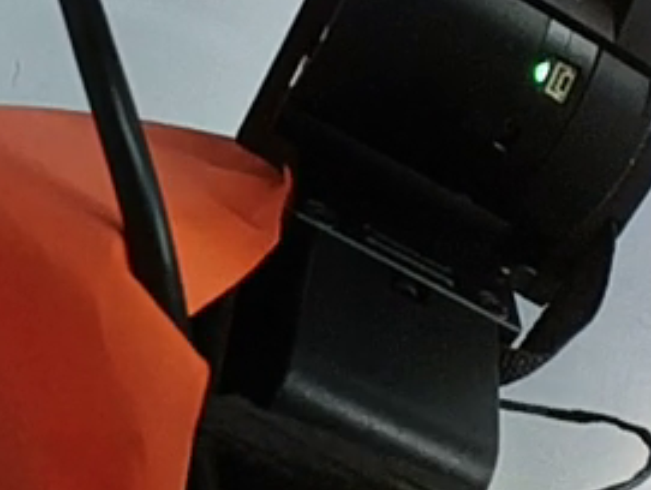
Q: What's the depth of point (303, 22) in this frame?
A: 17.3 centimetres
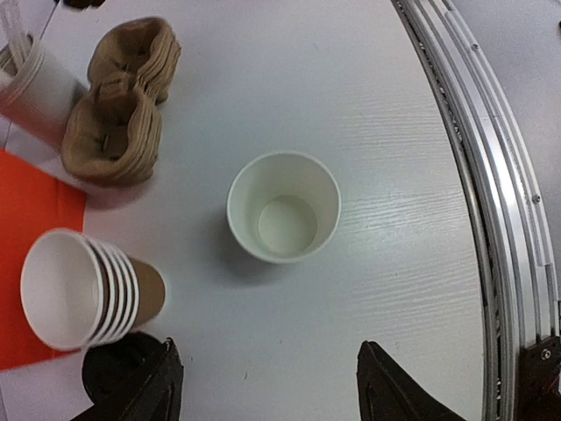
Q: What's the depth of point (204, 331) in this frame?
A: 29.4 centimetres
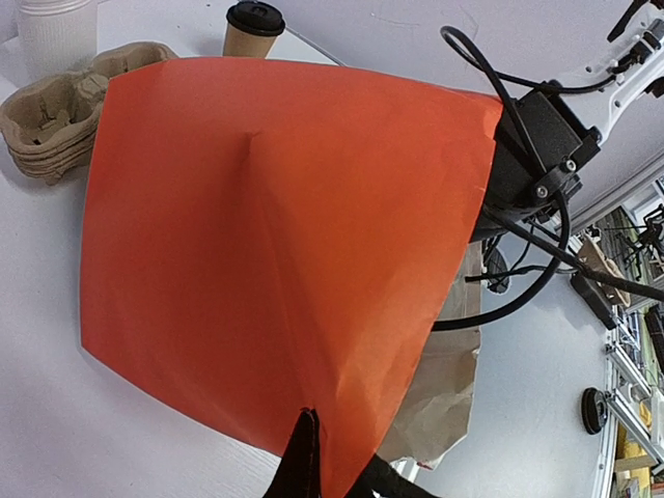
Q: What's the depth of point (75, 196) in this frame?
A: 30.7 centimetres
